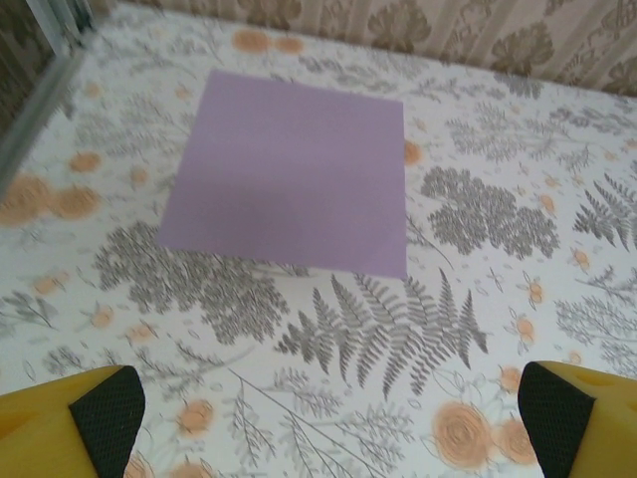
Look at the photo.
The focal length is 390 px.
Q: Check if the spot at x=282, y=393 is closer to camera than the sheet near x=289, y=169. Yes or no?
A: yes
